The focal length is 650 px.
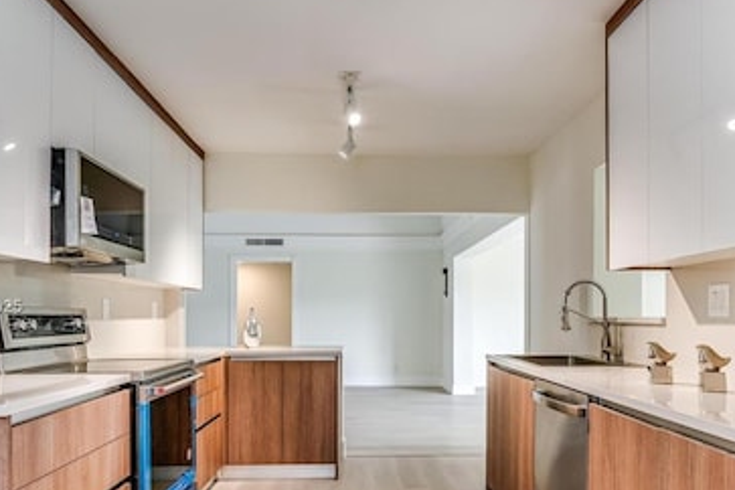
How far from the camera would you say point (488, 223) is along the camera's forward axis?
21.9 ft

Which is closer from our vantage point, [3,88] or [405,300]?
[3,88]

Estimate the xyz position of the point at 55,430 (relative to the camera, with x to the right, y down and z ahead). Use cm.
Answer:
(-92, 55, 195)

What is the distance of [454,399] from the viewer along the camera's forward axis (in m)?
8.33

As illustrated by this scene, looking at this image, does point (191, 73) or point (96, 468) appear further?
point (191, 73)

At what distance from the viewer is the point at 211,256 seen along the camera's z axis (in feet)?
33.1

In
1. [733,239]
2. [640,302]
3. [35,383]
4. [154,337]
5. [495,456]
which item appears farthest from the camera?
[154,337]

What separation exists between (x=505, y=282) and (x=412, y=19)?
295 inches

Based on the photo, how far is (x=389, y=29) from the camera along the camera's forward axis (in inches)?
115

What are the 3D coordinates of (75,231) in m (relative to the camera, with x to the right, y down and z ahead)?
(-1.13, -0.04, 2.64)

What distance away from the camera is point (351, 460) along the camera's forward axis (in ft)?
15.9

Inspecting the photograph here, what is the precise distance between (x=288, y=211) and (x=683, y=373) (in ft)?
11.0

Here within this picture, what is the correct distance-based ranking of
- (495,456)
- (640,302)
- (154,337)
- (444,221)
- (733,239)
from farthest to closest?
(444,221) → (154,337) → (495,456) → (640,302) → (733,239)

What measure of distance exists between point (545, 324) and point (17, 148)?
3474 mm

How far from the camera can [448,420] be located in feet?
22.0

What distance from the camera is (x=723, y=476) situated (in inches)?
51.7

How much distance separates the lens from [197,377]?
11.0 ft

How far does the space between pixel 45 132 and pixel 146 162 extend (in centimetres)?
125

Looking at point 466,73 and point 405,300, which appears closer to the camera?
point 466,73

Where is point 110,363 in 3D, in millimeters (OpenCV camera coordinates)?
(-1227, 578, 3165)

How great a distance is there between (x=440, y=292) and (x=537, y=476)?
24.4 ft

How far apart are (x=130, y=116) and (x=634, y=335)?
2.85m

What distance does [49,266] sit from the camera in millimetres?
3140
